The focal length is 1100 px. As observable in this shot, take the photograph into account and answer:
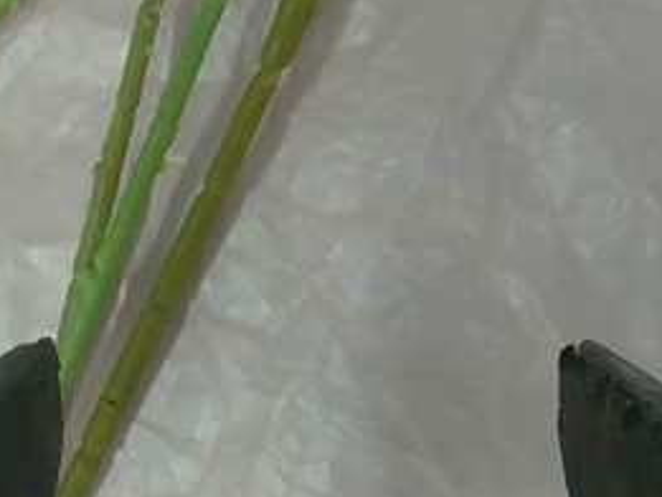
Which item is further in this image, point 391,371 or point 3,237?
point 3,237

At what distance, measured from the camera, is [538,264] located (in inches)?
8.27

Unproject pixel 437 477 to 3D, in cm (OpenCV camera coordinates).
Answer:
(2.0, 4.4, 21.1)

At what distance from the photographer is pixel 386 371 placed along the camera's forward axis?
21.5 cm

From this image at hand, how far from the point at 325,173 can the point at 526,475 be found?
0.071 m

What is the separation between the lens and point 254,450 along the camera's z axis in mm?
220

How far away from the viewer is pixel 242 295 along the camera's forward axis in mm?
224

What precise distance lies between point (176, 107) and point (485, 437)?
0.303 ft

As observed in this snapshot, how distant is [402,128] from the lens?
8.67 inches

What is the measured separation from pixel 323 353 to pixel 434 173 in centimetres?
4.2

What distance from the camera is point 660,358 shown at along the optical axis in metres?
0.202

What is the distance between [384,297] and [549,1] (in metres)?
0.067

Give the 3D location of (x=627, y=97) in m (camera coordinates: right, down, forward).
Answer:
(0.057, -0.029, 0.209)

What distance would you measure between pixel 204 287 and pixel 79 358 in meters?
0.031

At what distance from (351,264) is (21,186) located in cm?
7.6

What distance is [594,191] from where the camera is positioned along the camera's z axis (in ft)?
0.685

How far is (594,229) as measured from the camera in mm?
208

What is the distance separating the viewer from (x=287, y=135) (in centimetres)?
22.6

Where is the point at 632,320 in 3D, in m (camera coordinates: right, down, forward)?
(0.056, 0.013, 0.204)
